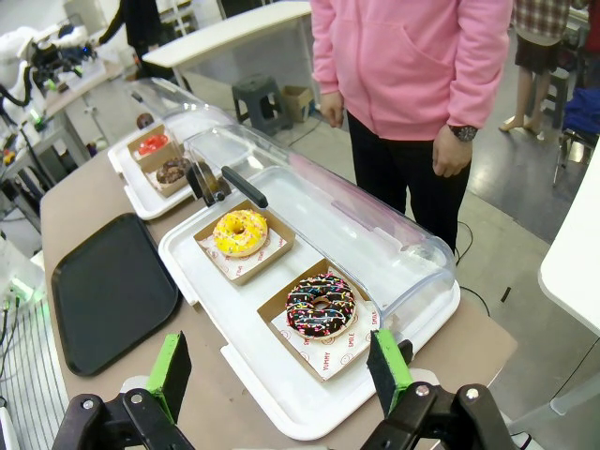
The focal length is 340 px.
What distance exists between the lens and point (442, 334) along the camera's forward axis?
419 millimetres

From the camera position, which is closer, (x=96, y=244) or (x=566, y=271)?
(x=566, y=271)

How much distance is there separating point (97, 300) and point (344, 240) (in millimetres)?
496

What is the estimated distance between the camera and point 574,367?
3.252ft

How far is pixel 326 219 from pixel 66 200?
0.867 meters

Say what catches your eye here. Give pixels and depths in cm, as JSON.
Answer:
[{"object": "sprinkled donut", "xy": [321, 307], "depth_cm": 43.7}]

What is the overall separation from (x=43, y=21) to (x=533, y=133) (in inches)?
222.63

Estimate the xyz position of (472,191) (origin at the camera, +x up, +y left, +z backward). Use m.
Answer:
(0.228, -0.983, -1.761)

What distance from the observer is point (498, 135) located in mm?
2069

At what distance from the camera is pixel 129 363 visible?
0.470m

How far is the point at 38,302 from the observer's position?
77.2cm

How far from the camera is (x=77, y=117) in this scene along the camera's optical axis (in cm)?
285.3

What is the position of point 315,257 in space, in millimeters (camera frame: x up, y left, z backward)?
(-41, -24, -537)

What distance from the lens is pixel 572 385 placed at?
911 millimetres

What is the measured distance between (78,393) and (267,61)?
4007 millimetres

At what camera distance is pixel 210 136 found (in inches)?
21.70

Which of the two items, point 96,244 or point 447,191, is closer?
point 96,244

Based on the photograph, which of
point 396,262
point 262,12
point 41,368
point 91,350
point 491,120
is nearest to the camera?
point 396,262
